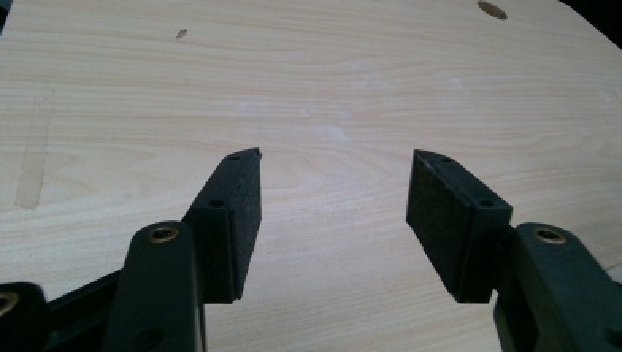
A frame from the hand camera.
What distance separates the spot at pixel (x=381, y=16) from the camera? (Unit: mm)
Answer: approx. 391 mm
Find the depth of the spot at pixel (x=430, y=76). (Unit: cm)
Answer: approx. 34.3 cm
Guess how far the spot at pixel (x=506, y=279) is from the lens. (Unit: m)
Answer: approx. 0.074 m
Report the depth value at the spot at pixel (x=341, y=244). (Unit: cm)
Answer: approx. 20.4 cm
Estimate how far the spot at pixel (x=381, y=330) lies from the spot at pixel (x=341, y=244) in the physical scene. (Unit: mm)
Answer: approx. 51 mm
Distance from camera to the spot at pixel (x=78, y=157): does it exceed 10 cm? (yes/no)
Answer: yes
